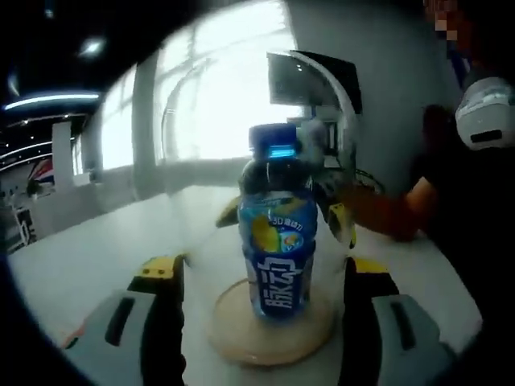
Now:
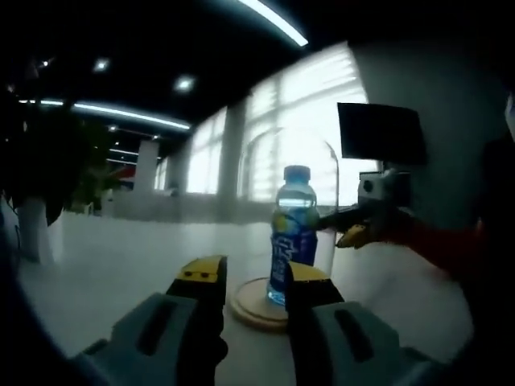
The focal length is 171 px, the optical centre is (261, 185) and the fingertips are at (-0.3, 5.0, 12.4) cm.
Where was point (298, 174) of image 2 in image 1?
[278, 140]
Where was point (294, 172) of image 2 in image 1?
[272, 138]
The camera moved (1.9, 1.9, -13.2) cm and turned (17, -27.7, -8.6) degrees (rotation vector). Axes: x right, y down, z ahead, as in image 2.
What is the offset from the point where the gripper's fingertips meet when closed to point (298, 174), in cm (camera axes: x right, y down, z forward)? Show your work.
Match in image 1: (278, 140)
Lens distortion: small
With the camera's turn undone = (278, 140) rotated by (-17, 27.7, 8.6) degrees = (376, 200)
Disparity in x = 376 − 298 = 78 px
Pixels from centre = 376 − 261 = 115 px
Depth = (focal length × move right − pixels from centre × move ahead) / disparity = (171 × 1.9 − 115 × (-13.2)) / 78 = (324.9 − (-1518)) / 78 = 1842.9 / 78 = 23.6 cm
Right of the camera = (x − centre x) × depth / focal length = (298 − 261) × 23.6 / 171 = 5.1 cm
Down from the camera = (y − centre y) × depth / focal length = (174 − 185) × 23.6 / 171 = -1.5 cm
Offset = (right, down, depth) − fingertips = (5.1, -1.5, 23.6) − (-0.3, 5.0, 12.4) = (5.4, -6.5, 11.2) cm
Would closing now pinch that exact spot? no
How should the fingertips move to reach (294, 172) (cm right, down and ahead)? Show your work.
Match in image 1: (272, 138)
Lens distortion: small
With the camera's turn undone = (272, 138) rotated by (-17, 27.7, 8.6) degrees = (368, 197)
Disparity in x = 368 − 294 = 74 px
Pixels from centre = 368 − 261 = 107 px
Depth = (focal length × move right − pixels from centre × move ahead) / disparity = (171 × 1.9 − 107 × (-13.2)) / 74 = (324.9 − (-1412.4)) / 74 = 1737.3 / 74 = 23.5 cm
Right of the camera = (x − centre x) × depth / focal length = (294 − 261) × 23.5 / 171 = 4.5 cm
Down from the camera = (y − centre y) × depth / focal length = (172 − 185) × 23.5 / 171 = -1.8 cm
Offset = (right, down, depth) − fingertips = (4.5, -1.8, 23.5) − (-0.3, 5.0, 12.4) = (4.8, -6.8, 11.1) cm
Would closing now pinch that exact spot? no
